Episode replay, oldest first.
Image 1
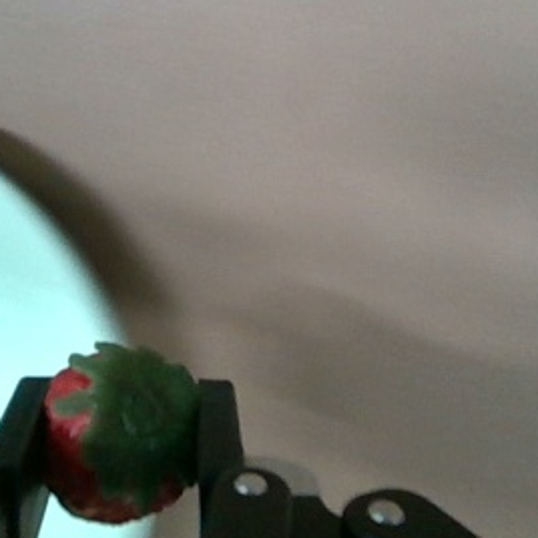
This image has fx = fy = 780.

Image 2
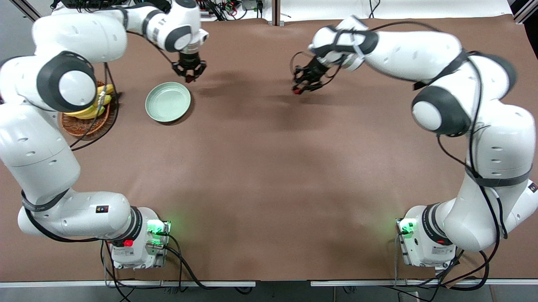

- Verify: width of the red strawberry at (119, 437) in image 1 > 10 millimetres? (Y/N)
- Y
